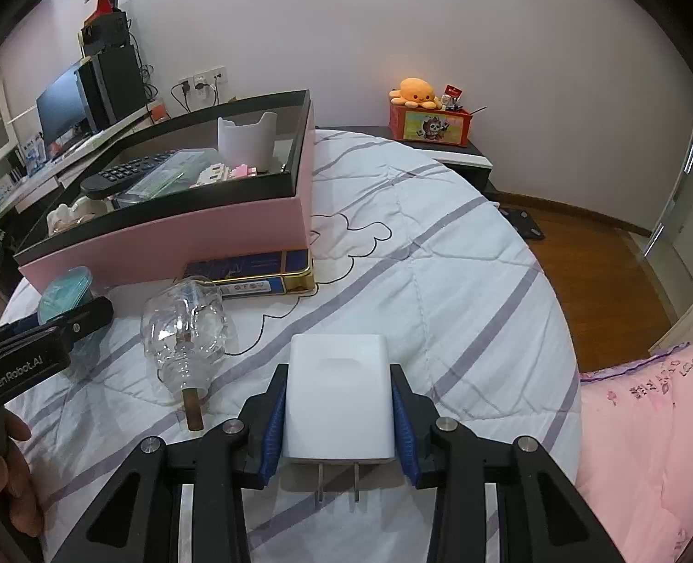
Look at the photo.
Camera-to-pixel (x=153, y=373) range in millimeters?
118 mm

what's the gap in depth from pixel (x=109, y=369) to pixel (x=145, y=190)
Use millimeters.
64 mm

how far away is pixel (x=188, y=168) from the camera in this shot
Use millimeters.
198 mm

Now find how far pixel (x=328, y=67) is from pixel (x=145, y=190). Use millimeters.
1201 mm

